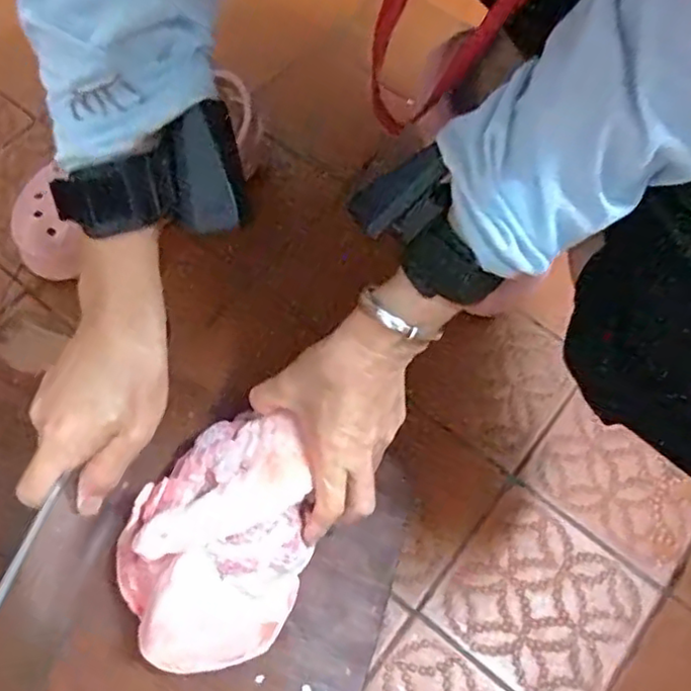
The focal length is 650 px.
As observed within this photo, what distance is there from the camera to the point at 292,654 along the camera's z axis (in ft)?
1.46

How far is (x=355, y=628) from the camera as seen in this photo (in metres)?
0.46

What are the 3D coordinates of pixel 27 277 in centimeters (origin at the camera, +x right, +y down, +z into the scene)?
(-29.4, -6.3, 56.8)

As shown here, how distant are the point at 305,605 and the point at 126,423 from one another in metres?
0.22

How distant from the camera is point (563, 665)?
51.3 cm

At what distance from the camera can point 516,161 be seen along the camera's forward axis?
34.5 centimetres

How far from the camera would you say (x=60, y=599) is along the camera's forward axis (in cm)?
34.7

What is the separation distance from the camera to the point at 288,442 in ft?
1.46

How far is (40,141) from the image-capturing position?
63.8 cm

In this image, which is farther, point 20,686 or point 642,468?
point 642,468

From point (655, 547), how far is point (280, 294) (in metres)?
0.41

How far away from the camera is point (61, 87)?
309 mm

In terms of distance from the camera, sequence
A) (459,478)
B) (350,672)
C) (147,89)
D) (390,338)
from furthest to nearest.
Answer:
(459,478), (350,672), (390,338), (147,89)

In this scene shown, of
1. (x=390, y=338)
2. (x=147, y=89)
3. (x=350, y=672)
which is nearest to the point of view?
(x=147, y=89)

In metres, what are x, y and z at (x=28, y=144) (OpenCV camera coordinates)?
(-0.320, -0.203, 0.630)

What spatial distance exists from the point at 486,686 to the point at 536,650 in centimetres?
5.0

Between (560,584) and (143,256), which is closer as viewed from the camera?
(143,256)

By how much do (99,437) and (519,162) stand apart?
252 millimetres

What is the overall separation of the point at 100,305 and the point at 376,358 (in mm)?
169

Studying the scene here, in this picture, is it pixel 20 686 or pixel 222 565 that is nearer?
pixel 20 686

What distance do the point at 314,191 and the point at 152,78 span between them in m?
0.39

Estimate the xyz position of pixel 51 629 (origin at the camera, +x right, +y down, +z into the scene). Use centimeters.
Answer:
(-16.8, 16.4, 34.0)

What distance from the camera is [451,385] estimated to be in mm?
598
